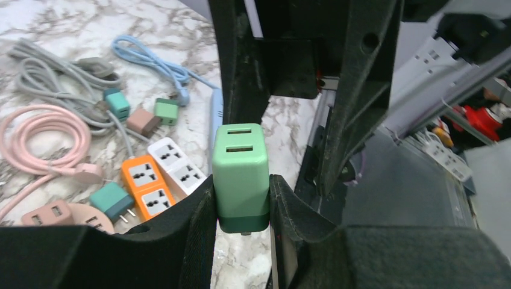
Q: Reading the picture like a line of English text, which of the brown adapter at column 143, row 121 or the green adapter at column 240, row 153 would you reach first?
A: the brown adapter
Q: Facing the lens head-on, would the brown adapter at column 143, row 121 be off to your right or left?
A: right
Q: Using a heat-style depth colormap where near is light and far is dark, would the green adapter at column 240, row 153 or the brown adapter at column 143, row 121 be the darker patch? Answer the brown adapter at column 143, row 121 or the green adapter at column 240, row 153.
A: the brown adapter
